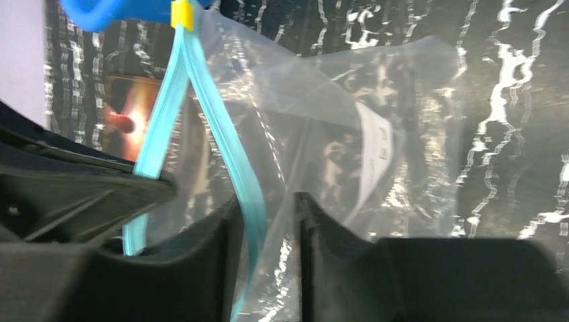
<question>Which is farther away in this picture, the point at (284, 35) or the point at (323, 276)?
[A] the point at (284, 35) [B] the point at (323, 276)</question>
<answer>A</answer>
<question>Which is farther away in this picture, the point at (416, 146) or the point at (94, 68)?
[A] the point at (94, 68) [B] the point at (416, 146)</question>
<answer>A</answer>
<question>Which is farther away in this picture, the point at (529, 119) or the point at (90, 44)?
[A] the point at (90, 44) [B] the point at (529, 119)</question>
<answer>A</answer>
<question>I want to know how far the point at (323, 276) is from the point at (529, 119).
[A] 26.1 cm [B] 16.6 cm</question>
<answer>A</answer>
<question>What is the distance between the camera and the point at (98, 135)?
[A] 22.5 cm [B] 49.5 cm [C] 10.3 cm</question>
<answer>B</answer>
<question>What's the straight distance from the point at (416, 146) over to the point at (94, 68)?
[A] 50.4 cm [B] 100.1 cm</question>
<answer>A</answer>
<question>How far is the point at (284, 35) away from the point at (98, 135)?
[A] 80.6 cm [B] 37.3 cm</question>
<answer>B</answer>
